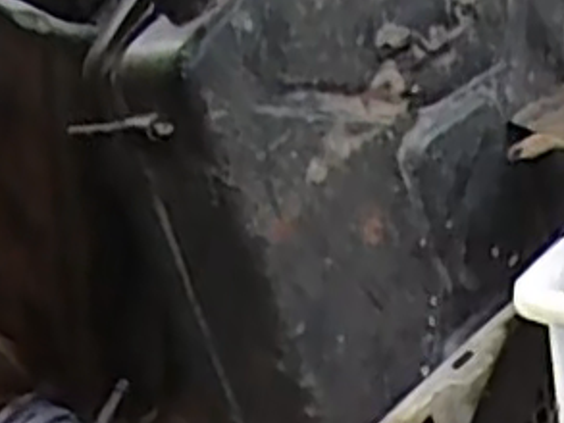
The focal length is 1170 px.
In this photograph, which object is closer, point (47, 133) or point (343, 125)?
point (343, 125)

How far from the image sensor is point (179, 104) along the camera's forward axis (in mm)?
605

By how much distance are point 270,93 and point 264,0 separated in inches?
1.93

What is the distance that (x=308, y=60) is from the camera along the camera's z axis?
63.1 centimetres

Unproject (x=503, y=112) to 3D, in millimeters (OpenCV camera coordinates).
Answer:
(137, -62, 736)

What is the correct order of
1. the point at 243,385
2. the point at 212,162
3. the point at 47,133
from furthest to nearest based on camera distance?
the point at 47,133 → the point at 243,385 → the point at 212,162

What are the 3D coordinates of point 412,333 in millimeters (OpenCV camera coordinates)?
(75, 70, 689)

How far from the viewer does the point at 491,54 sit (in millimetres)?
728

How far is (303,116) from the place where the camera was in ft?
2.081

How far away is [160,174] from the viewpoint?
0.640 meters

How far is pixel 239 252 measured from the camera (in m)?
0.633

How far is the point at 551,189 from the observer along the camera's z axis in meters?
0.747

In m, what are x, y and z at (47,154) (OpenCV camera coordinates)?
(-0.165, -0.039, 0.811)

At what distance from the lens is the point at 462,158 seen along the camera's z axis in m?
0.706

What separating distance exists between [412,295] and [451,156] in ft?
0.282

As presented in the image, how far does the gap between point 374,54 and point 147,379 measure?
1.133 feet

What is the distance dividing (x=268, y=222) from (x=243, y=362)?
91mm

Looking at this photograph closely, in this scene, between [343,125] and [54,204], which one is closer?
[343,125]

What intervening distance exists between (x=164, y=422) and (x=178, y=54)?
38.9cm

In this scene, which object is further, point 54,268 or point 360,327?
point 54,268

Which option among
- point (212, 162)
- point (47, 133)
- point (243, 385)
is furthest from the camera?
point (47, 133)

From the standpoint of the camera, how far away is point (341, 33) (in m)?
0.643
